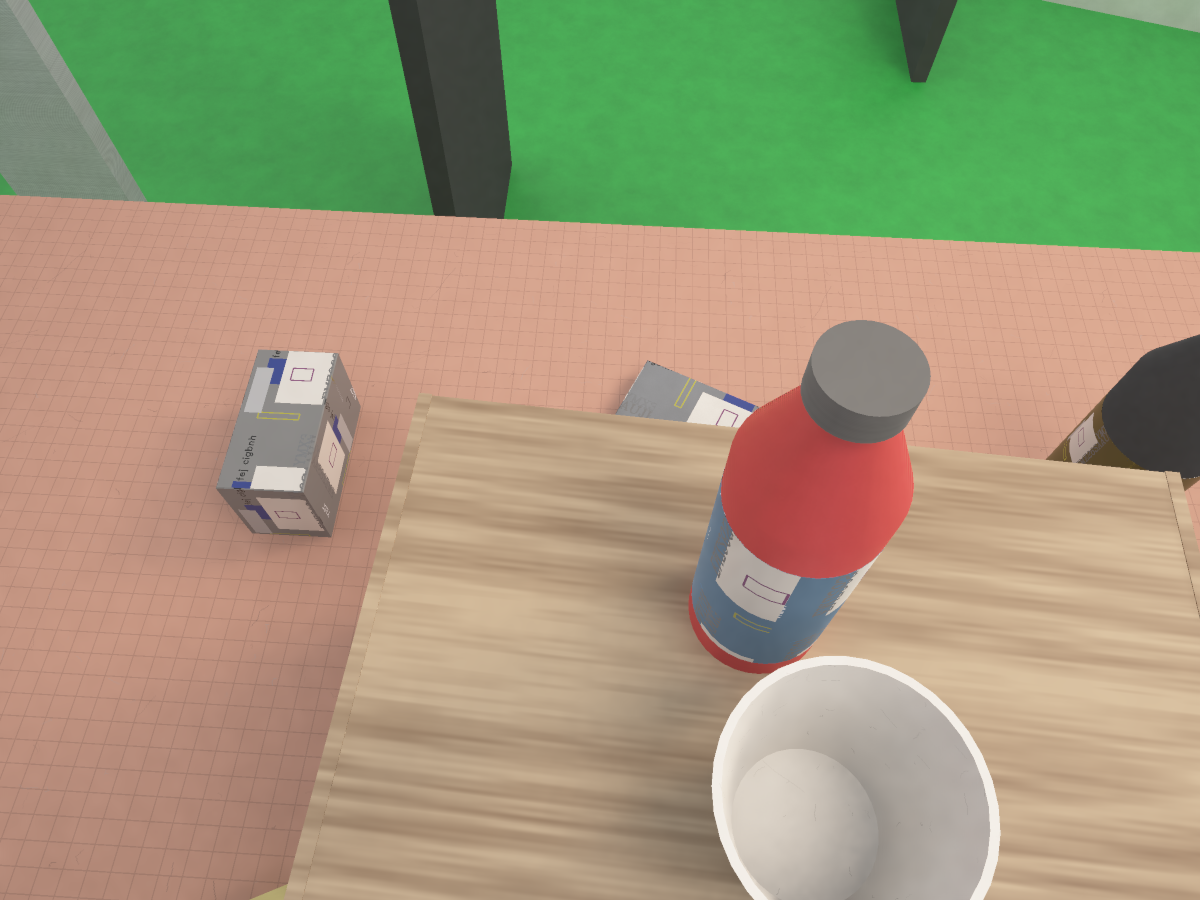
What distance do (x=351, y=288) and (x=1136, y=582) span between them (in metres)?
0.660

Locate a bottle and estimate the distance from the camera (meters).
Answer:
[809,498], 0.242 meters

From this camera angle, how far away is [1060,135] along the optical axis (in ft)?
7.097

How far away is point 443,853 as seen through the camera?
326 mm

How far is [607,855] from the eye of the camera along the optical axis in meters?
0.326

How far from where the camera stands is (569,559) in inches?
15.20

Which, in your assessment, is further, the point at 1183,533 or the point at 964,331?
the point at 964,331

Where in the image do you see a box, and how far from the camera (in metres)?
(291, 444), 0.626 metres

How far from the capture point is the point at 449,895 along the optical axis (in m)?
0.319

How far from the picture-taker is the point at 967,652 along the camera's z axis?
367 mm

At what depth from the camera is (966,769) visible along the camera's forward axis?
27.7 centimetres

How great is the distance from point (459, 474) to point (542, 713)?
0.118 m

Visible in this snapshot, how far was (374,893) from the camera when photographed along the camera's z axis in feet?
1.047

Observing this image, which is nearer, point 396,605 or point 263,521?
point 396,605

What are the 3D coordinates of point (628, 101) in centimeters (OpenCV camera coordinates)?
(7.3, -89.1, 221.0)

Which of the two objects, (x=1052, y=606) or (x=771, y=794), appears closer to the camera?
(x=771, y=794)

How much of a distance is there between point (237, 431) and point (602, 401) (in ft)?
0.950

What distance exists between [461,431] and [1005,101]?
2299mm

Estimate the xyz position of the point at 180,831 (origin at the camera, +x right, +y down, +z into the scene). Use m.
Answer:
(-0.276, 0.251, 0.569)
